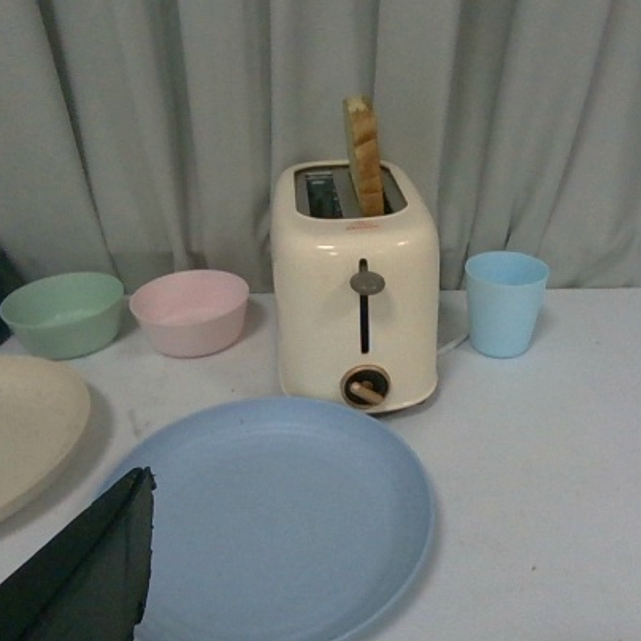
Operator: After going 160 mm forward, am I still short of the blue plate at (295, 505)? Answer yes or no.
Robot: yes
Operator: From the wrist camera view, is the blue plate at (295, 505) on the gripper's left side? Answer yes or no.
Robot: yes
